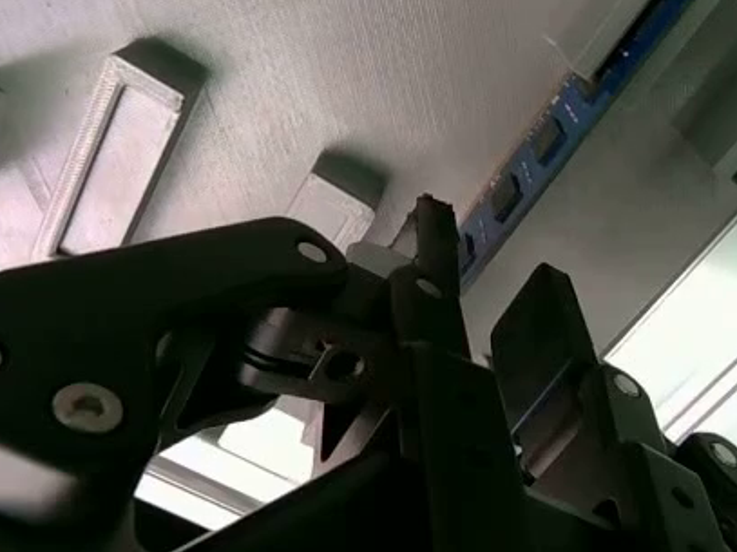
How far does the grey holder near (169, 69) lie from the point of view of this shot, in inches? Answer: 6.4 inches.
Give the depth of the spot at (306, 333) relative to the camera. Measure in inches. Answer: The camera is 4.3 inches from the spot at (306, 333).
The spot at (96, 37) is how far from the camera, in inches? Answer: Roughly 6.5 inches from the viewpoint.
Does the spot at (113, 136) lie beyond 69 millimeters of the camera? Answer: yes
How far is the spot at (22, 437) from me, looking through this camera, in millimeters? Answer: 68 millimeters or so.
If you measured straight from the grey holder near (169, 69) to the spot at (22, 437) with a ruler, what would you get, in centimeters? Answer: approx 11.2 centimeters
